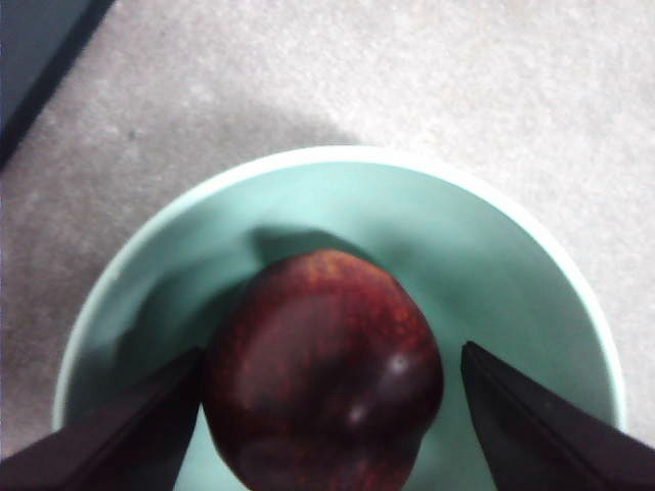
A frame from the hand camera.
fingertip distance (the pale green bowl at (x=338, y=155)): 0.054m
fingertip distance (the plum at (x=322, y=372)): 0.025m
